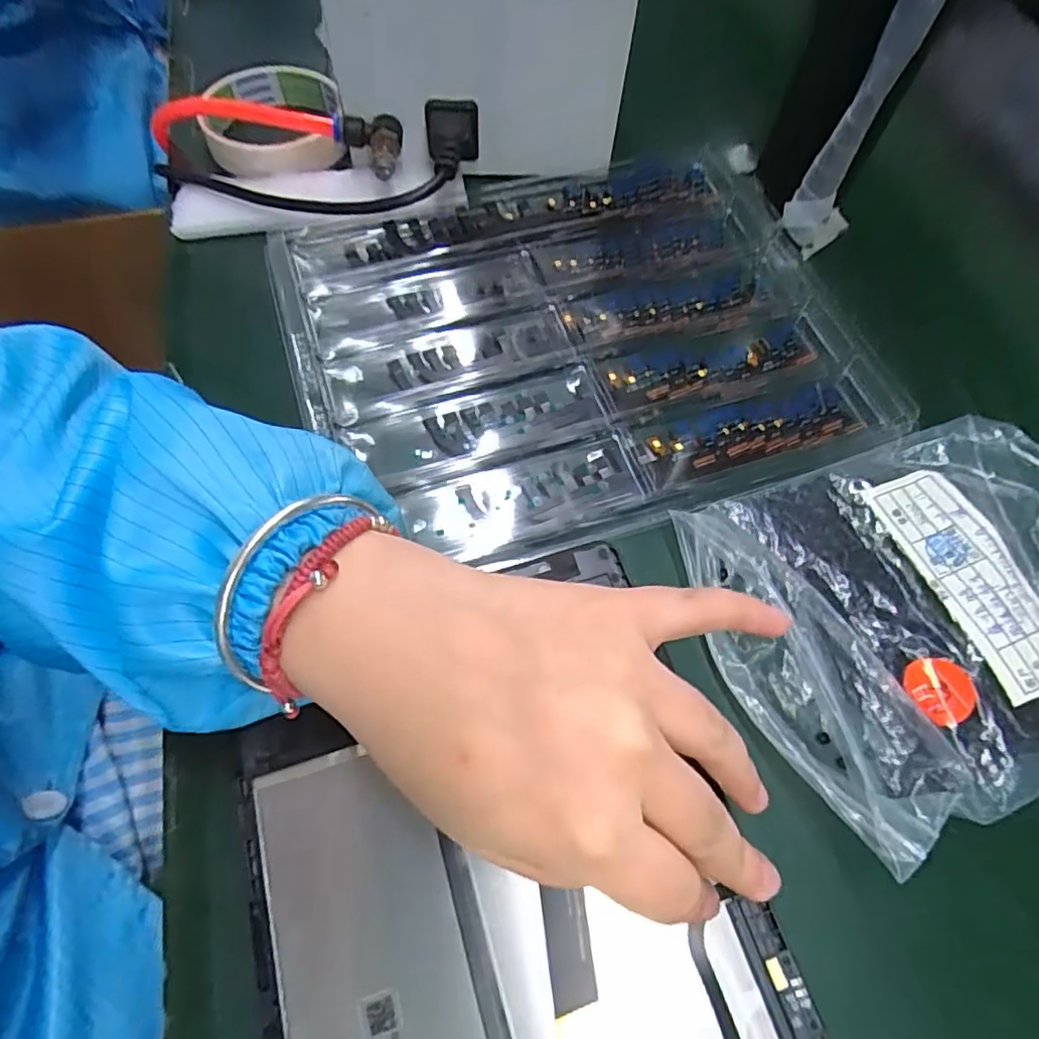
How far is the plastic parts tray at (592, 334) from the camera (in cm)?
31.9
